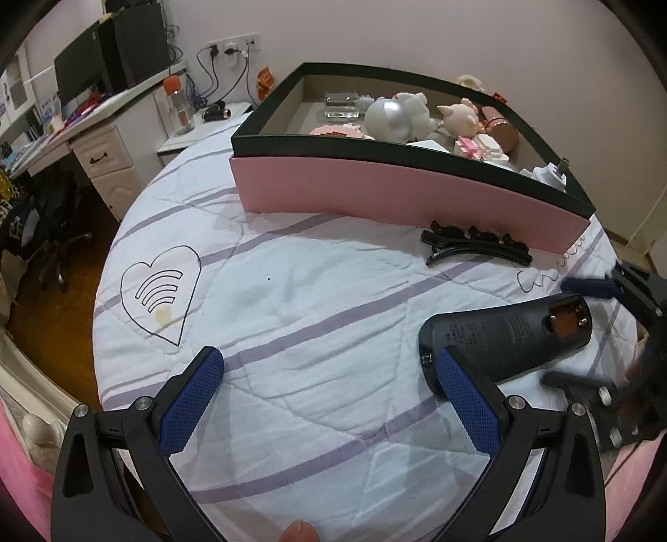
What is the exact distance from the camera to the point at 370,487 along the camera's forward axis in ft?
0.276

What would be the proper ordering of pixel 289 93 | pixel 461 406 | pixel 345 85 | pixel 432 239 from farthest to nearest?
pixel 345 85, pixel 289 93, pixel 432 239, pixel 461 406

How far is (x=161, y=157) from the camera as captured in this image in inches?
31.61

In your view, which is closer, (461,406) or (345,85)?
(461,406)

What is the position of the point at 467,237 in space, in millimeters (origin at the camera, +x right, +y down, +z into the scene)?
(99, -26, 163)

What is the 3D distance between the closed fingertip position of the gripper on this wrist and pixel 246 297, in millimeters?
49

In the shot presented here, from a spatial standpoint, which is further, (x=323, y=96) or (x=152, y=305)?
(x=323, y=96)

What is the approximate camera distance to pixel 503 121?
209 millimetres

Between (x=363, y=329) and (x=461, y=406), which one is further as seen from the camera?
(x=363, y=329)

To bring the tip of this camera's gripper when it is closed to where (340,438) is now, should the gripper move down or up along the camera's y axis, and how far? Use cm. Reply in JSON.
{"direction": "down", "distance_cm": 3.9}

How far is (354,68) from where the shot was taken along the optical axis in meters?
0.252

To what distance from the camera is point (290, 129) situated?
23.2cm

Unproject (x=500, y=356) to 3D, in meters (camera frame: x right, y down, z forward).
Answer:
(0.092, 0.044, 0.109)

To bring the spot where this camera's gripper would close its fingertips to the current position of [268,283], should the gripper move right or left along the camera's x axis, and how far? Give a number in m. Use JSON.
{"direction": "left", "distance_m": 0.033}

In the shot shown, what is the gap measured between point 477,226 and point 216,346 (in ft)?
0.600

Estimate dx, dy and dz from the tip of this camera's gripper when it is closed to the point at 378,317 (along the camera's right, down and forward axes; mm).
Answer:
(27, -12, 1)

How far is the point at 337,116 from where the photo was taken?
0.811 ft

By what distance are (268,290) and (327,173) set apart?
76 millimetres

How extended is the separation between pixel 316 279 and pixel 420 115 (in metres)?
0.184

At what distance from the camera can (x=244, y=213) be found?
170 mm

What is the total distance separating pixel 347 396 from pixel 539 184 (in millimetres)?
176

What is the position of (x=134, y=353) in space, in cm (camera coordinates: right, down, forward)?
(-11.2, 4.6, 11.3)

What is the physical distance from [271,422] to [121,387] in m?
0.093

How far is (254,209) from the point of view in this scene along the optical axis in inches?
6.75

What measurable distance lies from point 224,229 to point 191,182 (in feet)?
0.247

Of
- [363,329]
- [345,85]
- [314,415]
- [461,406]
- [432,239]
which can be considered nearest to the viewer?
[461,406]

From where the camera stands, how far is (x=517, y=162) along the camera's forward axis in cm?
22.5
